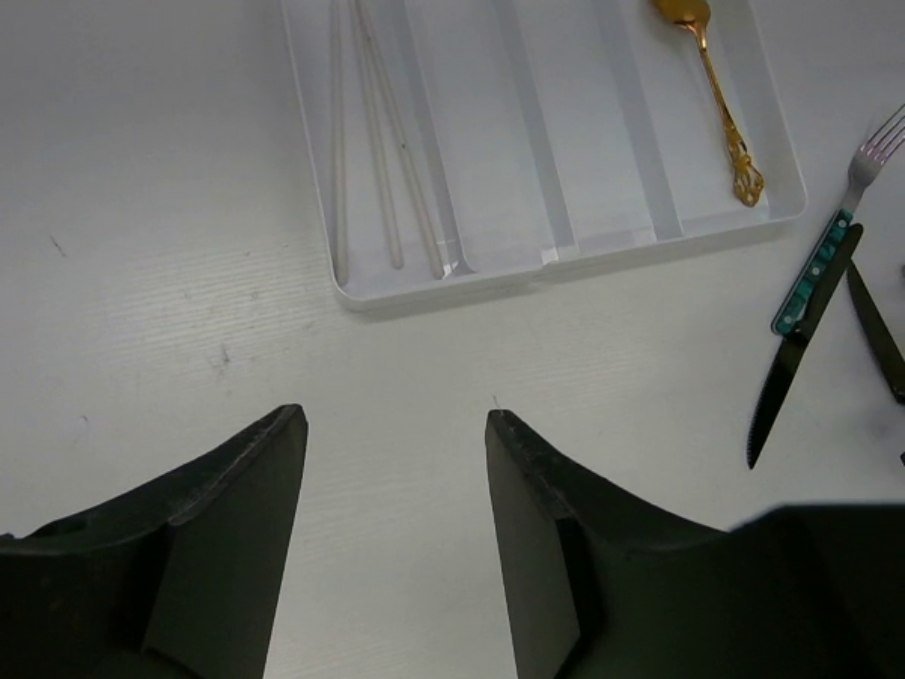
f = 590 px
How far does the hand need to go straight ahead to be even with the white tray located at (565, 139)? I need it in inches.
About 12.6 inches.
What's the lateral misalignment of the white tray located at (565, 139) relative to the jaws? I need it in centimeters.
11.4 centimeters to the right.
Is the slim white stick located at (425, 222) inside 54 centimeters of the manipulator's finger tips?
Yes.
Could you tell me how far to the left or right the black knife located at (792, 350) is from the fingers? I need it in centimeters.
29.0 centimeters to the right.
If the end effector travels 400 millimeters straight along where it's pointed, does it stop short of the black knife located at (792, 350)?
No.
